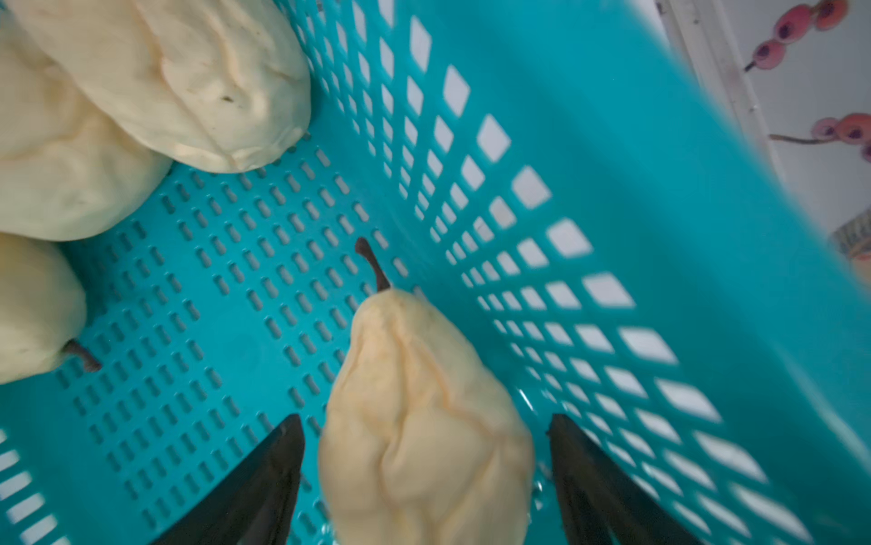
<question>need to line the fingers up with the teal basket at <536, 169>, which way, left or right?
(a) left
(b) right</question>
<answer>b</answer>
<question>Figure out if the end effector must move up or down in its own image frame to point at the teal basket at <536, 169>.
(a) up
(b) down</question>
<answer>a</answer>
